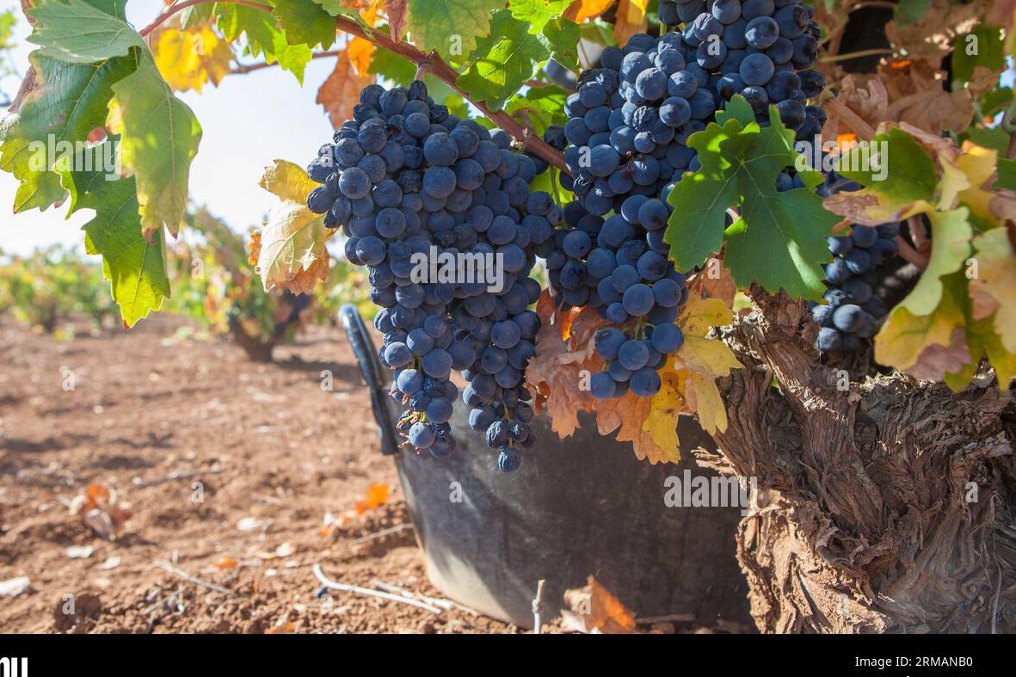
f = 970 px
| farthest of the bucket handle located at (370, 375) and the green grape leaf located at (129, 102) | the bucket handle |
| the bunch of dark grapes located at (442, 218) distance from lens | 47 cm |
